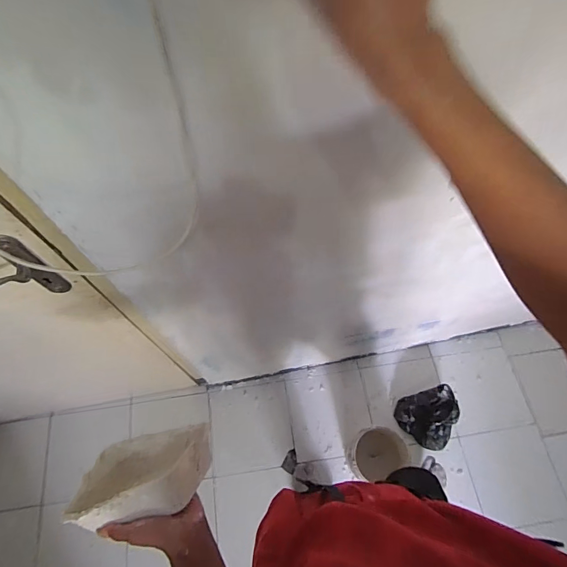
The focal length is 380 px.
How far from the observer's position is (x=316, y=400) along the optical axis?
1.49 meters

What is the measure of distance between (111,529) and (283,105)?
55.2 cm

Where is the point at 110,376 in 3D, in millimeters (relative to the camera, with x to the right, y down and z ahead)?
(-666, 357, 1472)

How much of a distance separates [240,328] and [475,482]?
1.04 metres

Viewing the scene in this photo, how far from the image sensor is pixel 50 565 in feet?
4.25

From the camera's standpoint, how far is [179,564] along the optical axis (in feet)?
1.48

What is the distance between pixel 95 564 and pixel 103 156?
1.47 metres

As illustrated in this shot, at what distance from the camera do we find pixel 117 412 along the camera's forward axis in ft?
4.97

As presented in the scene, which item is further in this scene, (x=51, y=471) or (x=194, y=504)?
(x=51, y=471)

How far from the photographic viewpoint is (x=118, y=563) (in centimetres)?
130.7

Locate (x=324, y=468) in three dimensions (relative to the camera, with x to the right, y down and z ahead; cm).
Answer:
(14.7, 67.0, 137.9)

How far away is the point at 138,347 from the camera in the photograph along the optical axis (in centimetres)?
147.7

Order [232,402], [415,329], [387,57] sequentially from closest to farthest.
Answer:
[387,57] < [415,329] < [232,402]

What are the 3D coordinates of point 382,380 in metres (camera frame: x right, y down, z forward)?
(0.392, 0.382, 1.509)

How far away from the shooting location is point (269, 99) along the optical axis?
38.6 centimetres

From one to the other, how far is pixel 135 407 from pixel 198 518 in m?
1.19

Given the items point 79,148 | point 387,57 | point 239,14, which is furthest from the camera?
point 79,148

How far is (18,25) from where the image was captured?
0.30m

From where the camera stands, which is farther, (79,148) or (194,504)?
(194,504)

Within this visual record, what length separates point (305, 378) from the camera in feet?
5.00

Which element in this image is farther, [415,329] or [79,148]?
[415,329]

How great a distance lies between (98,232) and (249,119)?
27.7 cm

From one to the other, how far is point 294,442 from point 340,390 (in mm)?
261
